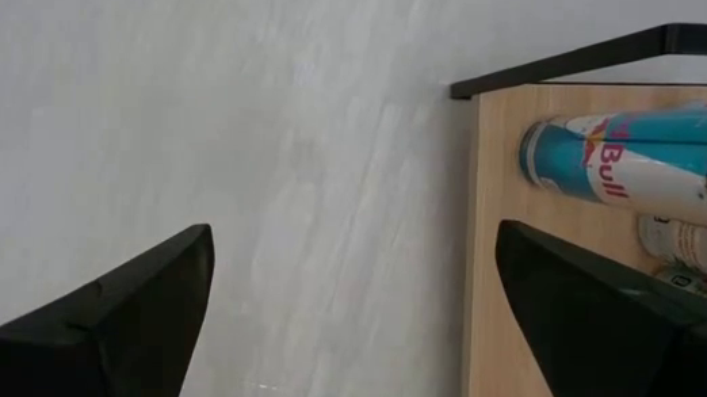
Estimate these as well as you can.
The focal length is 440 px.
Can you tell me the distance from the gripper's fingers to the can at [656, 163], in metres? Answer: The can at [656, 163] is 0.168 m away.
